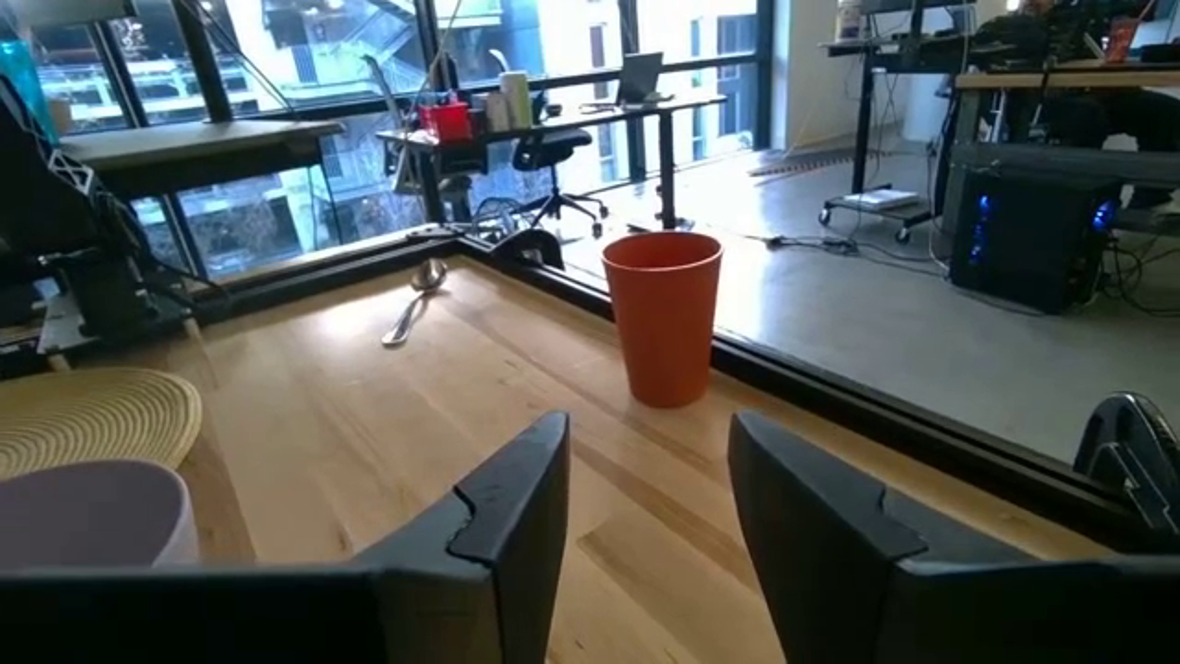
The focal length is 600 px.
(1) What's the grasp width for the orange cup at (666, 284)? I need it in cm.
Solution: 6.3
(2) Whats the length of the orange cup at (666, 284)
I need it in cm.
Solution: 11.9
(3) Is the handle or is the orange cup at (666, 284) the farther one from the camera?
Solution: handle
